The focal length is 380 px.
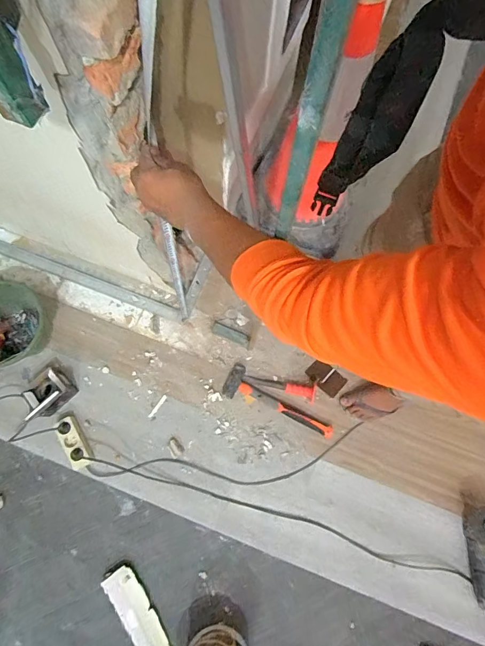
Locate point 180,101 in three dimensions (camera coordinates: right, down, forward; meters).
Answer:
(-0.130, -0.464, 0.784)

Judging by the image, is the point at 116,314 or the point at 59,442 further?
the point at 116,314

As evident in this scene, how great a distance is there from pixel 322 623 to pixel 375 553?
0.781 feet

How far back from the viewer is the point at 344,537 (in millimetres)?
1097

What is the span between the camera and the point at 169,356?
120.9cm

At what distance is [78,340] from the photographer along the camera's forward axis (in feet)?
3.966

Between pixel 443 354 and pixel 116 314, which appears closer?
pixel 443 354

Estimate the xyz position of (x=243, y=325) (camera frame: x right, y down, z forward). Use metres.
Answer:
(0.003, 0.008, 1.237)

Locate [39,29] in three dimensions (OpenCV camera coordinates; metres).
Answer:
(-0.227, -0.329, 0.420)

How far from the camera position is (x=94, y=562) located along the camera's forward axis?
104.7 cm

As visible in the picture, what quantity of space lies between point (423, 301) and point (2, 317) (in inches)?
48.78

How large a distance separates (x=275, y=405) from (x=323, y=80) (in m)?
1.027

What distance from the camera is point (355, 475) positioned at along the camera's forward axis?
1146 millimetres

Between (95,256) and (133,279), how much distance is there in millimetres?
149

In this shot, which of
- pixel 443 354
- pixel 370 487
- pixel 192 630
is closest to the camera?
pixel 443 354

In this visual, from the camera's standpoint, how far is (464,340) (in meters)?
0.202

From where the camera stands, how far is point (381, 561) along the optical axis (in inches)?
42.41

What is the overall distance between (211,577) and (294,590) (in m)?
0.237

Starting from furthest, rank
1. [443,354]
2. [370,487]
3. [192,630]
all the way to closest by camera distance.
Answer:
[370,487]
[192,630]
[443,354]

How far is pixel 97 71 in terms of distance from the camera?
0.505 m

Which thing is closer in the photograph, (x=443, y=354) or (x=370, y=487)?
(x=443, y=354)

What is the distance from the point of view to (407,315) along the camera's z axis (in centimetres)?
23.8

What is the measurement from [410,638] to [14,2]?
1543 mm
